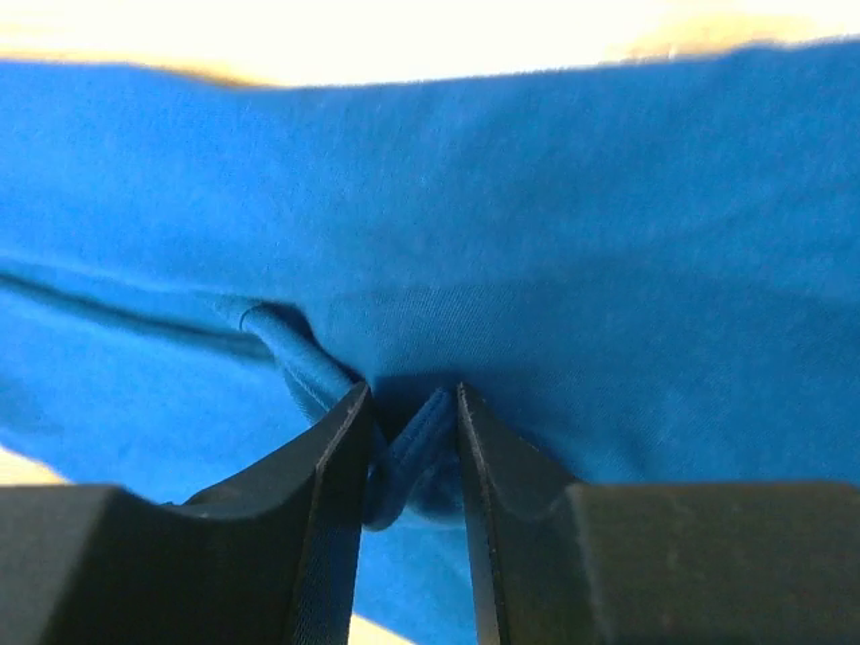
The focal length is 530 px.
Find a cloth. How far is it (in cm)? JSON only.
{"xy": [613, 247], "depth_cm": 11.4}
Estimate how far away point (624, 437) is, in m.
0.140
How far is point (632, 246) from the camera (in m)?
0.113
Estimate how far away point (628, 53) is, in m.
0.114
